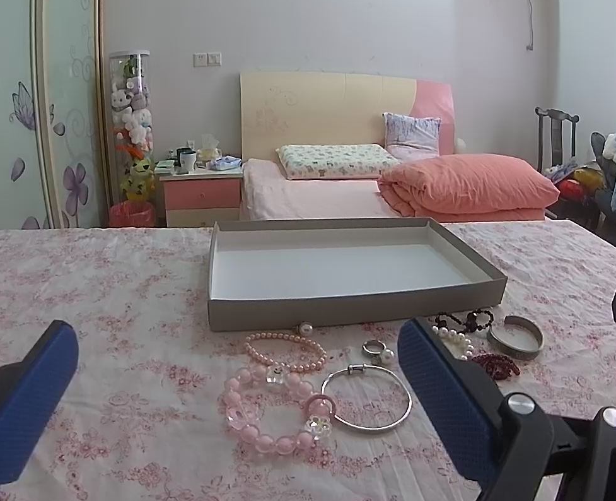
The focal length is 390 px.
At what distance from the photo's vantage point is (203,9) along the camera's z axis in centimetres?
200.4

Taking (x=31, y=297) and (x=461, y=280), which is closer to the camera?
(x=31, y=297)

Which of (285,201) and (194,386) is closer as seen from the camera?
(194,386)

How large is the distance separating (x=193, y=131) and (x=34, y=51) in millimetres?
1206

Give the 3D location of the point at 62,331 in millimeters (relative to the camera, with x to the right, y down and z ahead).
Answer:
(-68, 25, 93)

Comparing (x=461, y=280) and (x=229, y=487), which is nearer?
(x=229, y=487)

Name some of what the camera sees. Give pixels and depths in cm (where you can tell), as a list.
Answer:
- silver bangle (367,399)
- chunky pink bead bracelet (279,414)
- thin pink bead bracelet (285,351)
- empty grey tray (355,307): 36.8 cm

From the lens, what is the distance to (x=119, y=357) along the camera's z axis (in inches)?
11.83

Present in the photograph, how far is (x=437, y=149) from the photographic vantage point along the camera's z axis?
2.476 metres

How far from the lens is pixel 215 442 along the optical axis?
23.6 centimetres

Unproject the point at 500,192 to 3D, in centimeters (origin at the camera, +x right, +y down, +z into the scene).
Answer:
(77.9, -20.9, 140.5)

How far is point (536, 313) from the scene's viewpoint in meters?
0.399

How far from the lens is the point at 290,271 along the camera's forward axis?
472 mm

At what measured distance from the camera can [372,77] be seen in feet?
7.695

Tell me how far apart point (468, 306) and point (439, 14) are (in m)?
2.705

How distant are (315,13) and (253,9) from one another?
0.402 metres

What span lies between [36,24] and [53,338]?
174.5 centimetres

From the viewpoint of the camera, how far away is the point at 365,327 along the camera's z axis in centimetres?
37.7
